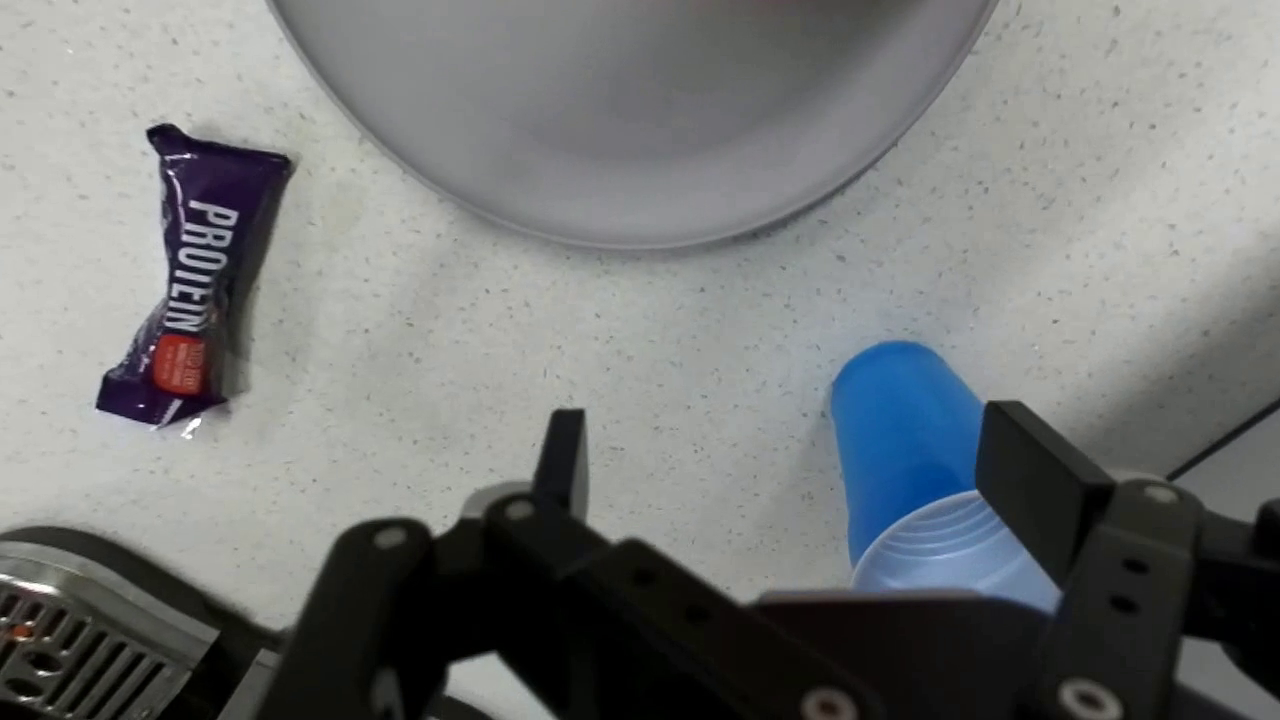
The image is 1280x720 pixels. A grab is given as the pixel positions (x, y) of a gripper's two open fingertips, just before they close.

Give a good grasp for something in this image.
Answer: [[153, 264], [260, 306]]

